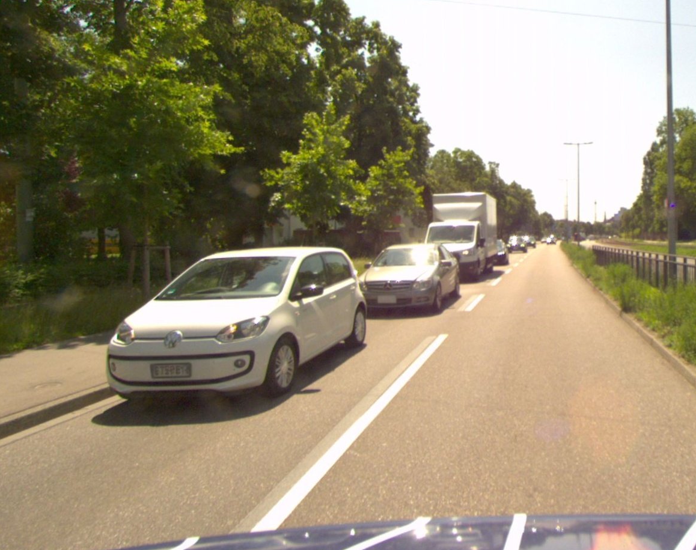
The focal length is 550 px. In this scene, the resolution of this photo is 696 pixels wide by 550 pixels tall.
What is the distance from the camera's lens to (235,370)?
558cm

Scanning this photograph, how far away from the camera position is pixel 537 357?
7068 millimetres

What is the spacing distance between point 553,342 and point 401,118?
34885 millimetres

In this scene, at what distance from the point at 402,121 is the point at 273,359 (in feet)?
116

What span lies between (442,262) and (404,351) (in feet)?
16.6

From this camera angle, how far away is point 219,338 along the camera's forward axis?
573 centimetres

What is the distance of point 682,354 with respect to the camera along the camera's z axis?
530 centimetres

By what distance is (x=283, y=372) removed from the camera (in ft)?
19.9

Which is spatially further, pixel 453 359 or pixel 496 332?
pixel 496 332

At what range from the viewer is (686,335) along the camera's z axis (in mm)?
5425

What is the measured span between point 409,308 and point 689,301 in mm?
5320

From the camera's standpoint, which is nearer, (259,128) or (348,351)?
(348,351)

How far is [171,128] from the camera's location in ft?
38.6

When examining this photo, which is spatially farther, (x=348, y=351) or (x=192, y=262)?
(x=192, y=262)

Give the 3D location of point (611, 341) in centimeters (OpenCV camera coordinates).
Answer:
(395, 105, 765)

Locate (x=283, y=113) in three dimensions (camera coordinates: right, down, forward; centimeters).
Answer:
(-248, -702, 2535)

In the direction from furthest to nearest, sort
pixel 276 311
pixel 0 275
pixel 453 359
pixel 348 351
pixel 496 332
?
pixel 0 275 → pixel 496 332 → pixel 348 351 → pixel 453 359 → pixel 276 311

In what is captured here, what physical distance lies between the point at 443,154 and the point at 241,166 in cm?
4168

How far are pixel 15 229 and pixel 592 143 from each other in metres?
34.7

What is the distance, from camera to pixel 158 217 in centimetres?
1299

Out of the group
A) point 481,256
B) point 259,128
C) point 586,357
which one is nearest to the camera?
point 586,357

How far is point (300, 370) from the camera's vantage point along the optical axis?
6451 millimetres

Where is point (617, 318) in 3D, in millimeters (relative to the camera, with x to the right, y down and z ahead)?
(4962, 870, 9336)
